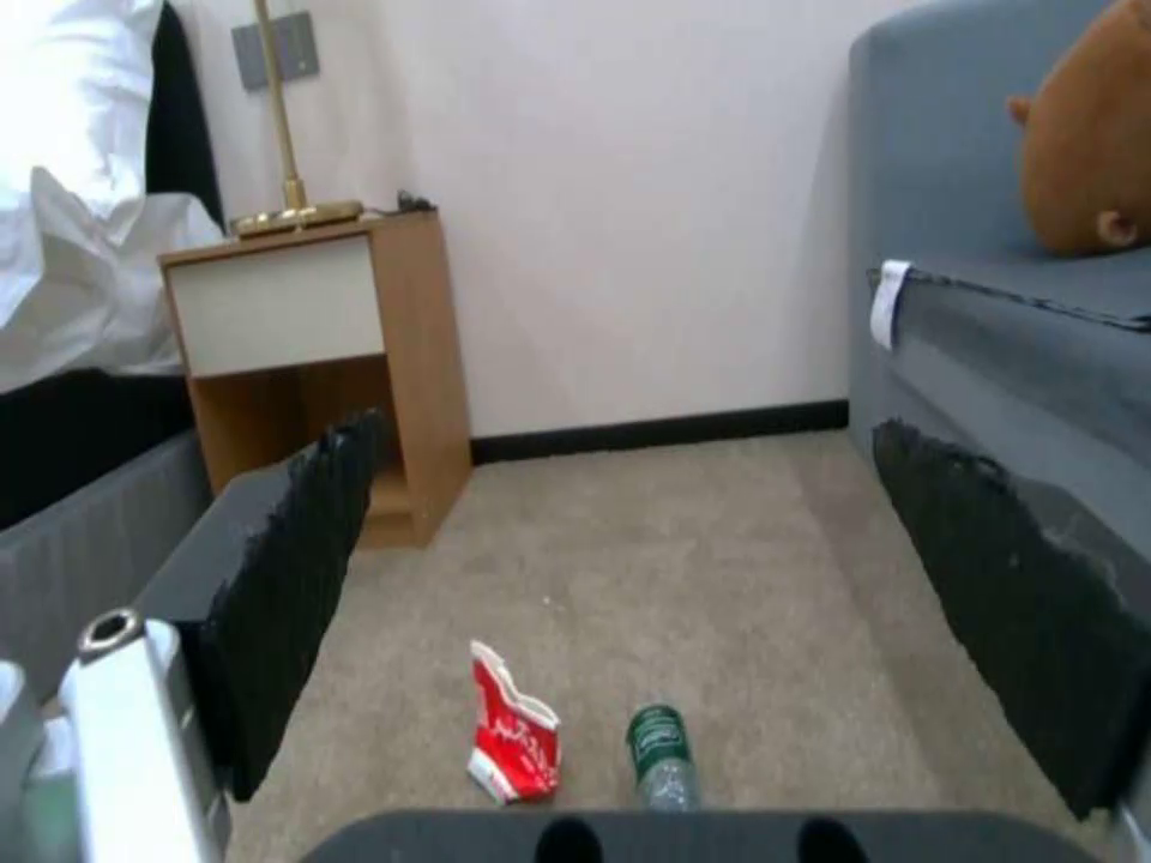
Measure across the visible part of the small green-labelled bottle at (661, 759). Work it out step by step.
True size ≈ 5.4 cm
Edge pixels: (634, 764), (691, 754)
Size in the image = √((691 − 634)² + (764 − 754)²) = 58 px
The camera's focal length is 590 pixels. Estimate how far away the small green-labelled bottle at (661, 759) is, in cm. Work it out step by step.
Depth = focal length × true size / size in the image = 590 × 5.4 / 58 = 54.9 cm
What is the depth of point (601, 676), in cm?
72.9
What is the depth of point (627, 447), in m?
1.312
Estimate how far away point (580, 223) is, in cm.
122.5
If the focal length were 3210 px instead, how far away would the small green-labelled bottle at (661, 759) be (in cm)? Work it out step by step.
Depth = focal length × true size / size in the image = 3210 × 5.4 / 58 = 298.9 cm
